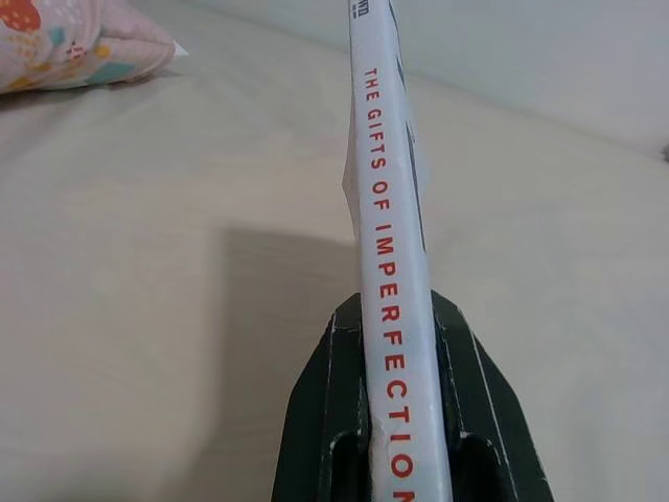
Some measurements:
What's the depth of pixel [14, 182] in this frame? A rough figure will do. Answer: About 12 in from the camera.
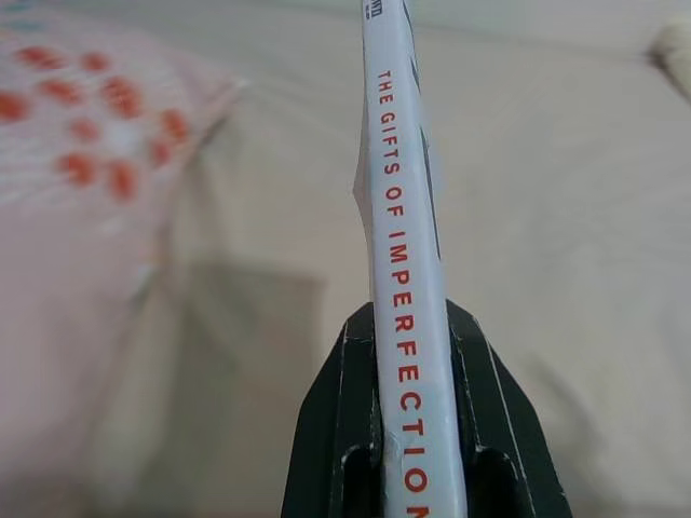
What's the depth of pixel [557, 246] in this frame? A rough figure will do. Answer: About 19 in from the camera.
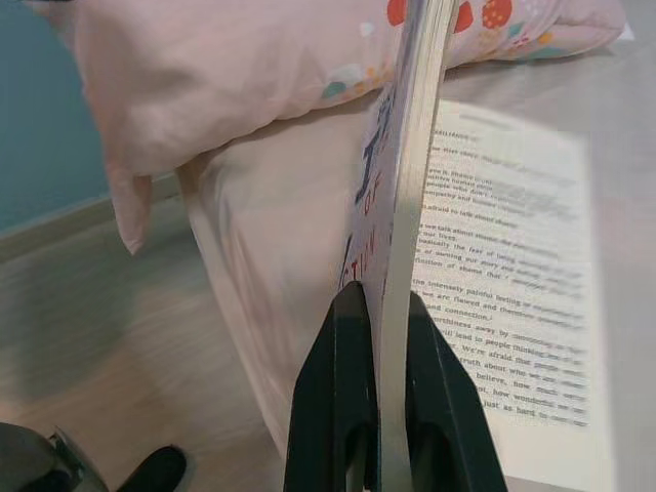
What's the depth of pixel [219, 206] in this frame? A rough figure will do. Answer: About 15 in from the camera.
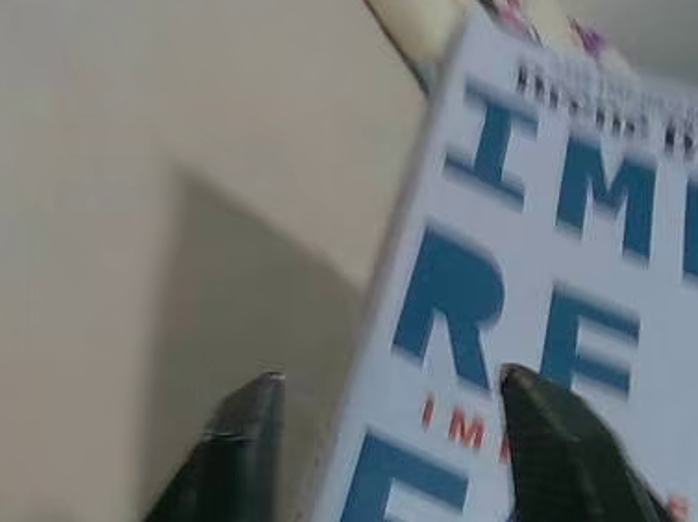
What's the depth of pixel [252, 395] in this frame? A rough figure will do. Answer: About 4 in from the camera.
